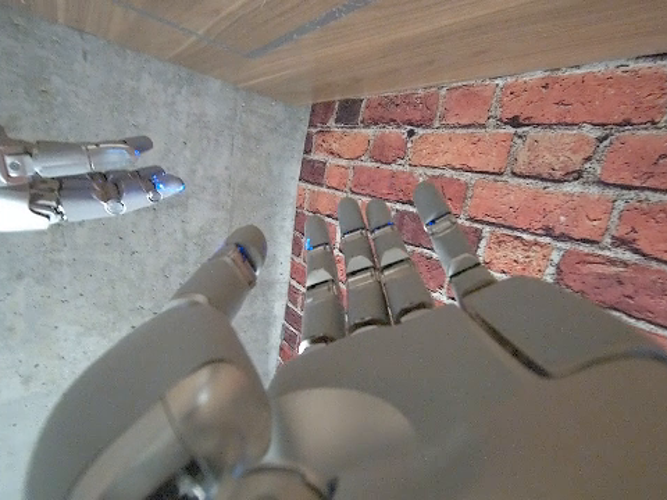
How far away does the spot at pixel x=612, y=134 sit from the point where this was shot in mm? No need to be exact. 390 millimeters.
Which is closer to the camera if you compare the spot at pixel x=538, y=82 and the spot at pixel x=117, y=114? The spot at pixel x=538, y=82.
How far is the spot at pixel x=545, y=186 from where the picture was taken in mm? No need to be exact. 441 millimeters.
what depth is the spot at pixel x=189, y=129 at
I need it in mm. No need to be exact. 741 millimeters.
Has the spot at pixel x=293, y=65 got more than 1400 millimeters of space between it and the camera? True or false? False.
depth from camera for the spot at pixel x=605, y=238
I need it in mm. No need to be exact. 395 millimeters.
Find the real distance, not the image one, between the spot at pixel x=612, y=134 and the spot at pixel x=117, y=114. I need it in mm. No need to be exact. 848 millimeters.
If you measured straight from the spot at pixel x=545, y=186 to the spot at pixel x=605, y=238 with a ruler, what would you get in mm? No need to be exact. 93 millimeters.
